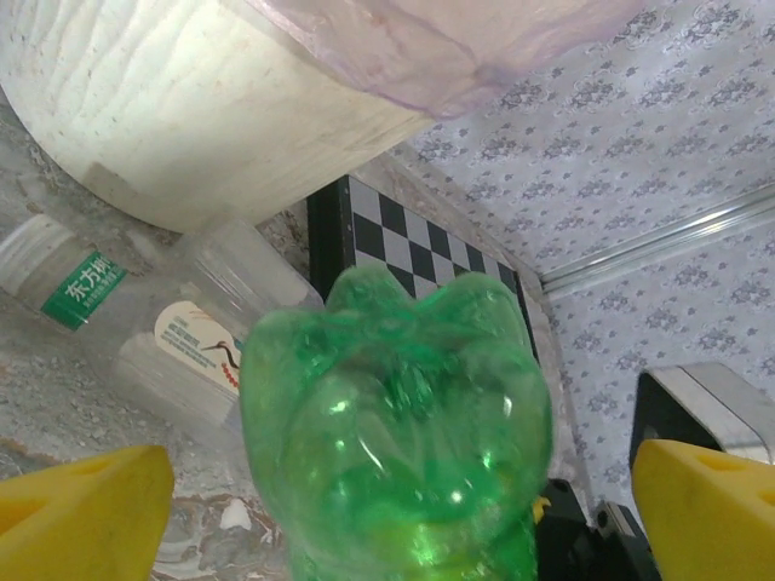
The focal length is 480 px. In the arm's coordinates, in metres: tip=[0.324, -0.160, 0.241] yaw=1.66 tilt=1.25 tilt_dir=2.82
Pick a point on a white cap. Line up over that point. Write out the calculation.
White cap: pixel (41, 235)
Where the gripper would land: (20, 552)
Offset right in the picture ≈ -0.056 m (measured parallel to the ground, though from here the point appears right of the landing spot)
Offset up in the picture ≈ 0.124 m
Picture right, in the arm's axes = (cos(yaw), sin(yaw)) = (cos(1.66), sin(1.66)) = (-0.089, 0.996)
Picture up, in the arm's axes = (-sin(yaw), cos(yaw)) = (-0.996, -0.089)
Move = offset right · picture right + offset up · picture up = -0.056 · (-0.089, 0.996) + 0.124 · (-0.996, -0.089) = (-0.119, -0.067) m
Goal = tip + move = (0.324, -0.160) + (-0.119, -0.067) = (0.205, -0.227) m
Distance to move = √((-0.119)² + (-0.067)²) = 0.137 m
Lined up to begin with (within 0.02 m)? 0.137 ≥ 0.02, so no
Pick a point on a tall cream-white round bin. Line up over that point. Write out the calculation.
Tall cream-white round bin: pixel (184, 109)
Where the gripper would land: (20, 552)
Offset right in the picture ≈ -0.036 m (measured parallel to the ground, though from here the point appears right of the landing spot)
Offset up in the picture ≈ 0.181 m
Picture right, in the arm's axes = (cos(yaw), sin(yaw)) = (cos(1.66), sin(1.66)) = (-0.089, 0.996)
Picture up, in the arm's axes = (-sin(yaw), cos(yaw)) = (-0.996, -0.089)
Move = offset right · picture right + offset up · picture up = -0.036 · (-0.089, 0.996) + 0.181 · (-0.996, -0.089) = (-0.177, -0.052) m
Goal = tip + move = (0.324, -0.160) + (-0.177, -0.052) = (0.147, -0.212) m
Distance to move = √((-0.177)² + (-0.052)²) = 0.184 m
Lined up to begin with (within 0.02 m)? 0.184 ≥ 0.02, so no
